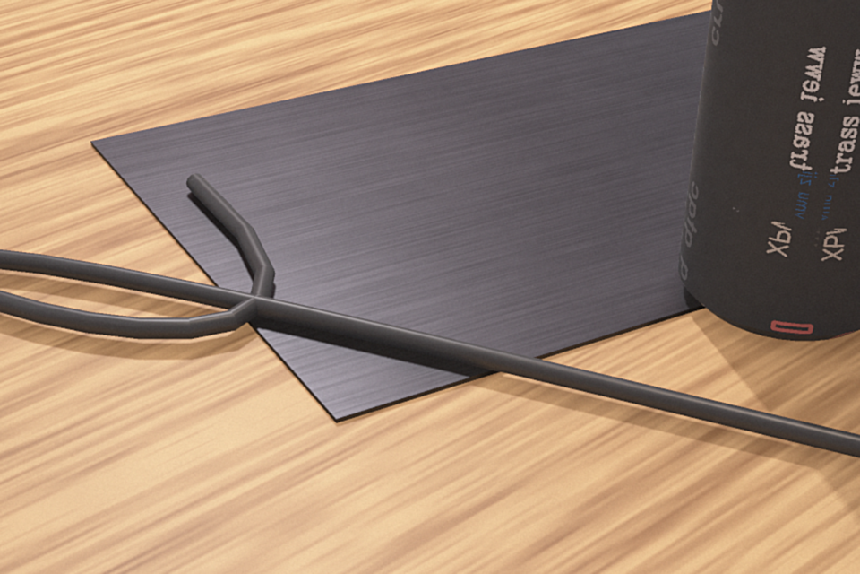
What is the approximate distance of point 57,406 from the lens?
1.650 ft

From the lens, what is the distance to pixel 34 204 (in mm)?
608

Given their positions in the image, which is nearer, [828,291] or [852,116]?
[852,116]

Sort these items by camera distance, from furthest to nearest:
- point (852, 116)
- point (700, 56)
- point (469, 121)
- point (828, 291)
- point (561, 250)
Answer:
1. point (700, 56)
2. point (469, 121)
3. point (561, 250)
4. point (828, 291)
5. point (852, 116)

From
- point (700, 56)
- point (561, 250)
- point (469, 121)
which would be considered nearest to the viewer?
point (561, 250)

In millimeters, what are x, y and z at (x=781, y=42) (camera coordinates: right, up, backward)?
(103, 72, -490)

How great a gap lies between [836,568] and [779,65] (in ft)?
0.48

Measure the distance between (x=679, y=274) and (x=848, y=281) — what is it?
0.06 metres

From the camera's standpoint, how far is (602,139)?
66.4 cm

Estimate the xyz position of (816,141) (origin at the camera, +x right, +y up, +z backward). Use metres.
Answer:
(0.116, 0.044, -0.500)

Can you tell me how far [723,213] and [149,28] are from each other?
0.32 meters

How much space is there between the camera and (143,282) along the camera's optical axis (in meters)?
0.55

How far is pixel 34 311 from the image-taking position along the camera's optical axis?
0.53 meters

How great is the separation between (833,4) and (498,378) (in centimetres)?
15.1

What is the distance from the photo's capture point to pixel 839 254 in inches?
20.49

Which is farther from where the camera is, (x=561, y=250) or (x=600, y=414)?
(x=561, y=250)

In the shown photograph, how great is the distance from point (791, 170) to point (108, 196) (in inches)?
9.90

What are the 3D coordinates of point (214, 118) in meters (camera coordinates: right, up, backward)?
(-0.086, 0.067, -0.668)

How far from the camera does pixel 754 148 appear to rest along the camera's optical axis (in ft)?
1.68

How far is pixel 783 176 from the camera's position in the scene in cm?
50.9

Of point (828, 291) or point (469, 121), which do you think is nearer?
point (828, 291)

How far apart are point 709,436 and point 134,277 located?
0.636 ft

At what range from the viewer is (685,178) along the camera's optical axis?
63.9cm
